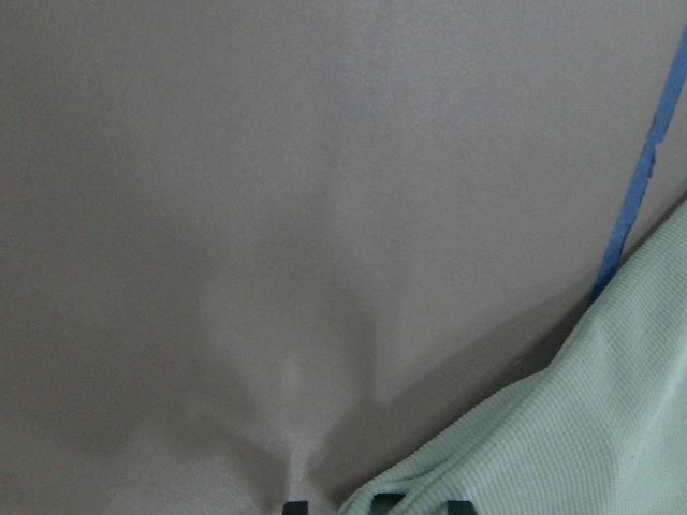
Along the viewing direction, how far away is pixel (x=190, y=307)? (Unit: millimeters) 144 mm
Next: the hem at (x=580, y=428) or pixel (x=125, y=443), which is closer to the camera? Pixel (x=125, y=443)
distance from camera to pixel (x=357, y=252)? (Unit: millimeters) 162 mm
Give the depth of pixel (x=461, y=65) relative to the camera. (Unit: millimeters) 168 mm
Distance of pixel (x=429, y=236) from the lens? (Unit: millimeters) 171 mm
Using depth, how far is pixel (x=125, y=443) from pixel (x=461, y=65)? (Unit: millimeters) 158 mm
